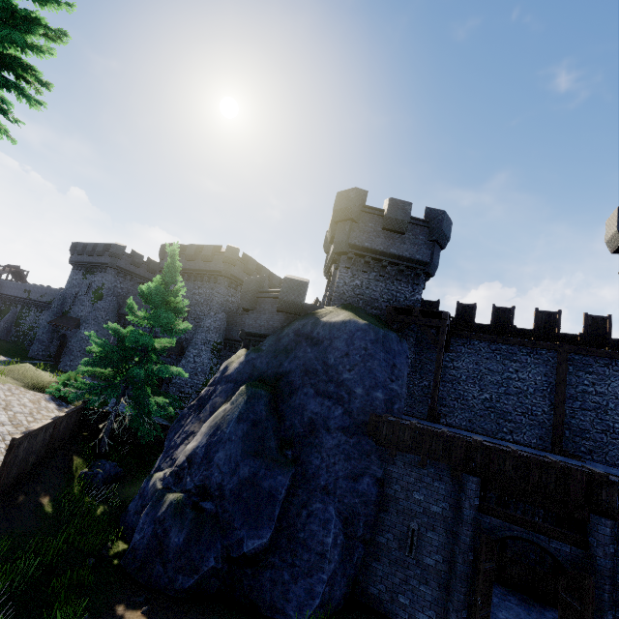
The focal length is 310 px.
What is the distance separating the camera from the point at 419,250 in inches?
691

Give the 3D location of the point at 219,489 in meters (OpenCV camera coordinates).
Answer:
(-2.89, 5.76, 9.88)

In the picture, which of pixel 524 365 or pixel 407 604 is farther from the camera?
pixel 524 365

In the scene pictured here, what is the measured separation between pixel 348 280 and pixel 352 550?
12.1 meters

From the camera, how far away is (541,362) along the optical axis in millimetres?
15484

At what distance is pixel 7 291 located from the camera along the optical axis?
58.3 m

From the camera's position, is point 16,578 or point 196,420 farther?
point 196,420

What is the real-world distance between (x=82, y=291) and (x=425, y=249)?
148 feet

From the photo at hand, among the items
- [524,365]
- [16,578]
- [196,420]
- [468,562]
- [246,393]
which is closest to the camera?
[16,578]

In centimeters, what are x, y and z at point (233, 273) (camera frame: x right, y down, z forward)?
(-792, -378, 3228)

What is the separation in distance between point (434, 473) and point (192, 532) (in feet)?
25.5

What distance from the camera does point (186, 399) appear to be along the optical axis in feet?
93.6

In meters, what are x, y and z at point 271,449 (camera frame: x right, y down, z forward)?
(-1.34, 4.90, 10.86)

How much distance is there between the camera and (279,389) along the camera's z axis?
1284cm

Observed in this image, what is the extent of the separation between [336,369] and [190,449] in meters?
6.23

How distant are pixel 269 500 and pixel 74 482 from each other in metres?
8.27

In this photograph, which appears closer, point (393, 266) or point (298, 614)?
point (298, 614)

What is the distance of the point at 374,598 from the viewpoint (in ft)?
32.6

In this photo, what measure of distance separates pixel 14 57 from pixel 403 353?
17481mm

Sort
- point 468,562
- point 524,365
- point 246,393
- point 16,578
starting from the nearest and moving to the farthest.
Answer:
point 16,578 → point 468,562 → point 246,393 → point 524,365

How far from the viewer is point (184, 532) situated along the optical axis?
934 centimetres

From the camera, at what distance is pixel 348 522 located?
402 inches

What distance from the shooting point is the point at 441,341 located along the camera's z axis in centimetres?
1442
